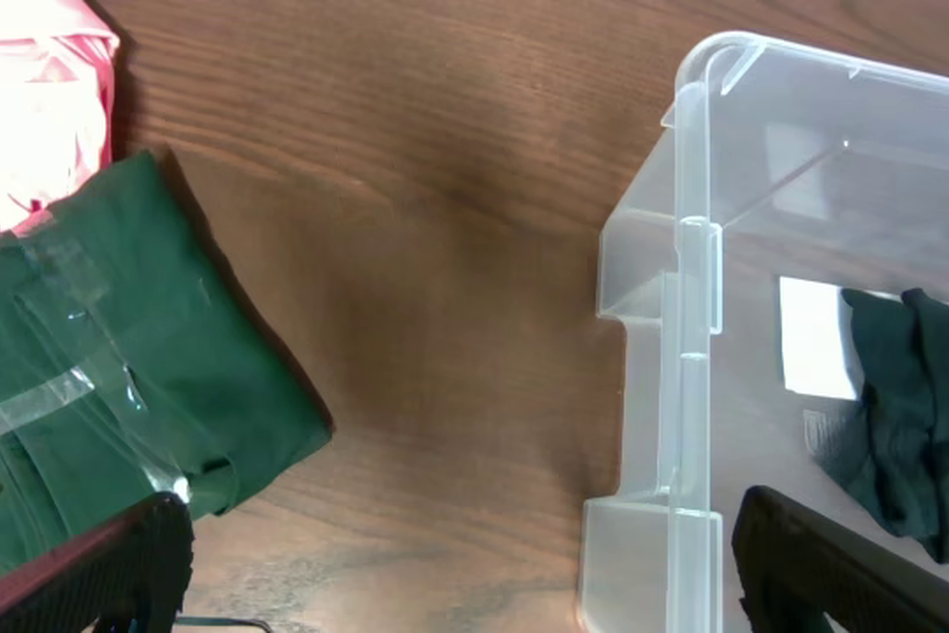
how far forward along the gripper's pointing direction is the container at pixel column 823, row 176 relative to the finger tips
23.0 centimeters

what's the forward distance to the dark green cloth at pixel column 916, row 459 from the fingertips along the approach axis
18.7 centimeters

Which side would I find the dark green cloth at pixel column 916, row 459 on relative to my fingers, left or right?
right

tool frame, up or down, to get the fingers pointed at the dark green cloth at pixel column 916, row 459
down

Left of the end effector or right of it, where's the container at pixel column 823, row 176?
right

